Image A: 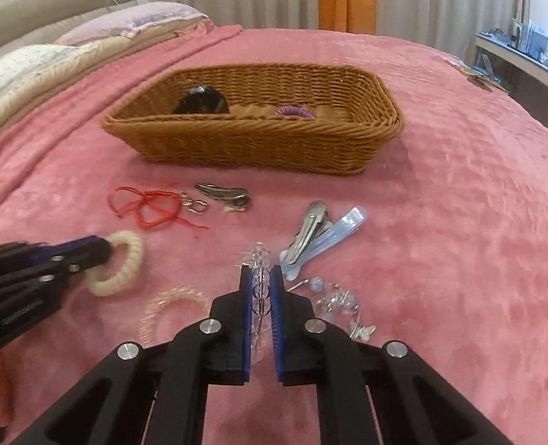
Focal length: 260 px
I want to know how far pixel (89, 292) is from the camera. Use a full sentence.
From where the picture was taken, pixel (89, 292) is about 14.9 cm away.
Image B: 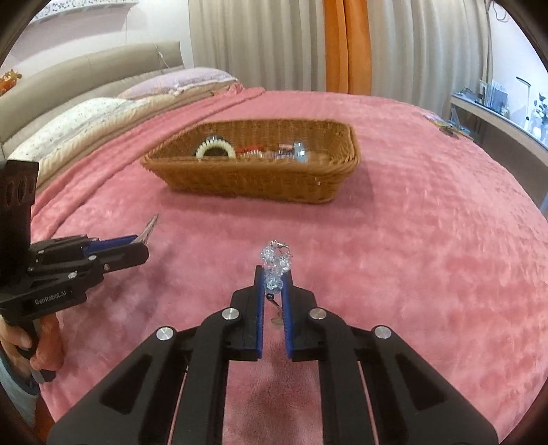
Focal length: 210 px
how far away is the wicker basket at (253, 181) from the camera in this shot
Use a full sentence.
The distance from the camera to the wicker basket at (253, 181) is 22.7 cm.
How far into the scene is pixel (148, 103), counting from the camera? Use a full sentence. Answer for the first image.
The scene depth at pixel (148, 103) is 27.4 cm.
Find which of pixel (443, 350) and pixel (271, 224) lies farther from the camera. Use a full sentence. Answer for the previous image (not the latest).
Comparing how far pixel (443, 350) and pixel (271, 224) are from the camera, the farther is pixel (271, 224).
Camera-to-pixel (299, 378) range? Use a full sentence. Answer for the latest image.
In camera coordinates, pixel (299, 378) has a depth of 10.4 cm.
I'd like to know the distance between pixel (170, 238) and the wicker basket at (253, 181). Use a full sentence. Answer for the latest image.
Going straight from pixel (170, 238) to the wicker basket at (253, 181) covers 11.1 cm.
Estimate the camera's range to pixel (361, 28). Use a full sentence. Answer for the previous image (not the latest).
Relative to the camera, pixel (361, 28) sits at a depth of 144.6 cm.
